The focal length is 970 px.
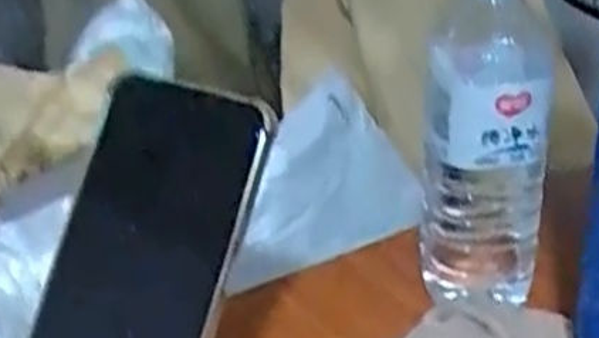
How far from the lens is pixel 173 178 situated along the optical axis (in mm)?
425

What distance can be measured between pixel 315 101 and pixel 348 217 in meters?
0.11

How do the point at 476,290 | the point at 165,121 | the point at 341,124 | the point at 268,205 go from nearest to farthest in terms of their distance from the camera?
the point at 165,121, the point at 476,290, the point at 268,205, the point at 341,124

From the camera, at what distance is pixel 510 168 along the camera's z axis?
52.6 cm

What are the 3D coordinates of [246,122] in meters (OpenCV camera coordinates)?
(-0.023, -0.020, 0.423)

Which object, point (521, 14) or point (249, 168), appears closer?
point (249, 168)

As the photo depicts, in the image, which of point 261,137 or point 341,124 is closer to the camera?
point 261,137

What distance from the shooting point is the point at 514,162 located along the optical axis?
526 millimetres

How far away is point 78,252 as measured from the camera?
1.475ft

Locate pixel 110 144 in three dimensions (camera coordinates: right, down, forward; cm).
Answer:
(-8.2, -1.1, 43.5)

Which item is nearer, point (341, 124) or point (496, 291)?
point (496, 291)

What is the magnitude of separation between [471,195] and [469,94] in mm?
59

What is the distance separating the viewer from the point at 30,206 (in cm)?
84.0

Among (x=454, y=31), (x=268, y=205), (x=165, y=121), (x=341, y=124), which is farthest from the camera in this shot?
(x=341, y=124)

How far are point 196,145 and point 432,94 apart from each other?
0.18m

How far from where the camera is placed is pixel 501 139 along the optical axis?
0.52 m

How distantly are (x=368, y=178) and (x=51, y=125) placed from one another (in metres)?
0.32

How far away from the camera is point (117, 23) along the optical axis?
1231 mm

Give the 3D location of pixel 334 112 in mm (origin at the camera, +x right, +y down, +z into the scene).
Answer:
(32, -51, 886)

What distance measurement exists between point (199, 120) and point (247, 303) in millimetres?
194

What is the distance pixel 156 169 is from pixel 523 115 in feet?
0.67

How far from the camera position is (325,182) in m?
0.88

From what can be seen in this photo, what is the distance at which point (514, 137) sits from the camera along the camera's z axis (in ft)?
1.70
